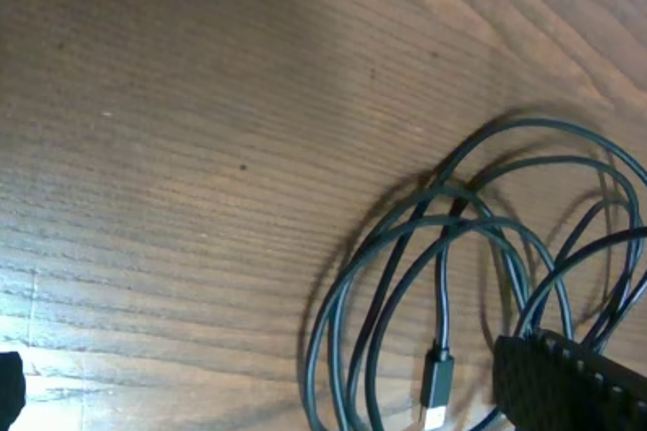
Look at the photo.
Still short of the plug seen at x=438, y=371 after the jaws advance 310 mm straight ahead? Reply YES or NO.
NO
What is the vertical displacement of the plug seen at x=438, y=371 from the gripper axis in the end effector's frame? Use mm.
Down: 136 mm
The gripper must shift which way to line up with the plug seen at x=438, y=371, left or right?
Right
